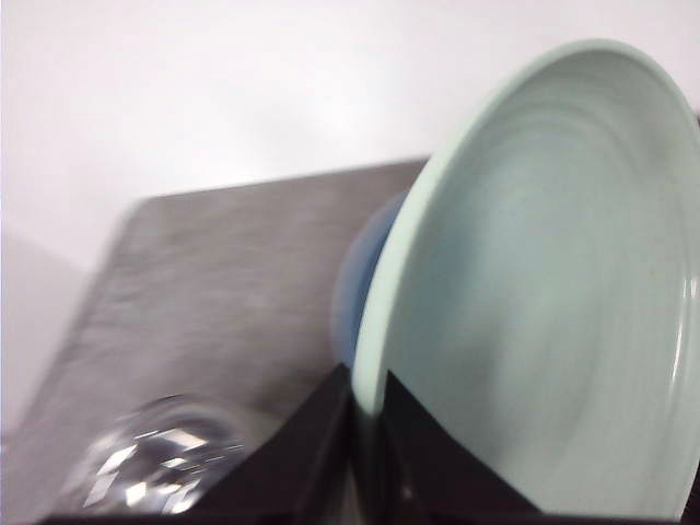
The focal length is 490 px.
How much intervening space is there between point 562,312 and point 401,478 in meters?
0.132

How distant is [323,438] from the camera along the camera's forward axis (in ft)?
0.252

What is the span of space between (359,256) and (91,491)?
32.7 centimetres

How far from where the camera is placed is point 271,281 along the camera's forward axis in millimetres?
643

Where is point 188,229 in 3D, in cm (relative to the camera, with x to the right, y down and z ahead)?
(-28.0, -5.2, 81.1)

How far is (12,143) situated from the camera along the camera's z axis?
2.921ft

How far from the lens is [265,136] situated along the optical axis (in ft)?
2.210

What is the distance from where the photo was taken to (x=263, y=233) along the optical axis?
27.67 inches

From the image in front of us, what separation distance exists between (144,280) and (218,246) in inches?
6.16

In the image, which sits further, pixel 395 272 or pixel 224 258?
pixel 224 258

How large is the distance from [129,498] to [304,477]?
1.461 ft

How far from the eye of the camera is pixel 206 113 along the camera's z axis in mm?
665

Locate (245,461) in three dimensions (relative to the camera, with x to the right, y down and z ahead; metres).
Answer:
(-0.017, 0.029, 0.072)

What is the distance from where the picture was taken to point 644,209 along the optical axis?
0.196m

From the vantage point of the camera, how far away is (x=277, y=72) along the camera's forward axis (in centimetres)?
56.5

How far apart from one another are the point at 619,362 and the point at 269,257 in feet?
1.714

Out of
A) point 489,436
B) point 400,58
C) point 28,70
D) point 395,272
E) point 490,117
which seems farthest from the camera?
point 28,70

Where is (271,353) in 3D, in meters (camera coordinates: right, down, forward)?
(-0.103, 0.109, 0.581)

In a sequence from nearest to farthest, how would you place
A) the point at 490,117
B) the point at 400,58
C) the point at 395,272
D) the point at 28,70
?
the point at 395,272 → the point at 490,117 → the point at 400,58 → the point at 28,70

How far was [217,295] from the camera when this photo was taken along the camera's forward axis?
688 mm

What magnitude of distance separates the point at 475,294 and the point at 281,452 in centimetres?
9.7

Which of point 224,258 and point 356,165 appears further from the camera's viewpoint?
point 224,258

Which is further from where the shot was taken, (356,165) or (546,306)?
(356,165)
